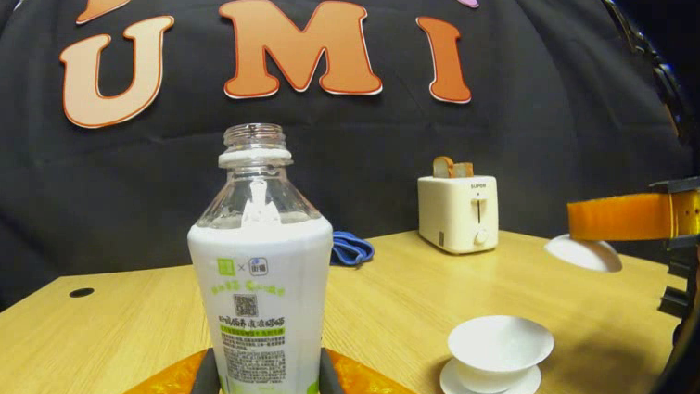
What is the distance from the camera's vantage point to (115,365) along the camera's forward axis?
166mm

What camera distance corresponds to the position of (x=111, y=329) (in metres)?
0.237

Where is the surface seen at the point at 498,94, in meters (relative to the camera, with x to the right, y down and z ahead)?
(0.490, -0.364, 0.800)

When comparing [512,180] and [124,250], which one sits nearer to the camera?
[124,250]

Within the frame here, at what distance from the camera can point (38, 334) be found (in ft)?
0.569

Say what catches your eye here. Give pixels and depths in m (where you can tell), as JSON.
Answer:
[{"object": "wooden table", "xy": [90, 339], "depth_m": 0.201}, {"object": "white teacup", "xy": [498, 342], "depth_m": 0.158}, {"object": "lid", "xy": [584, 252]}, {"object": "uncapped water bottle", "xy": [261, 321]}]

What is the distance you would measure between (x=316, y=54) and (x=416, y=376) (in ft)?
2.125

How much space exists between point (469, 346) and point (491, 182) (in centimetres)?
45.5

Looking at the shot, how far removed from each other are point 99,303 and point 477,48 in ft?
3.841

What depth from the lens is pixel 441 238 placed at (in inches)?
22.90

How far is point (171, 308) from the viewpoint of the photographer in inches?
12.82

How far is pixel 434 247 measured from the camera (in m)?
0.603

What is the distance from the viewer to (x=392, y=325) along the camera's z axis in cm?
27.7

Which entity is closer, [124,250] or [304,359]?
[304,359]

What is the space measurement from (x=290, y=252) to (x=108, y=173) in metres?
0.586

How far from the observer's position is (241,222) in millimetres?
89

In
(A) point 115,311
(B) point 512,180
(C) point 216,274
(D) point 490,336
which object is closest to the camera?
(C) point 216,274

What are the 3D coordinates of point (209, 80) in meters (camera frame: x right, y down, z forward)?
(-0.264, -0.279, 0.510)
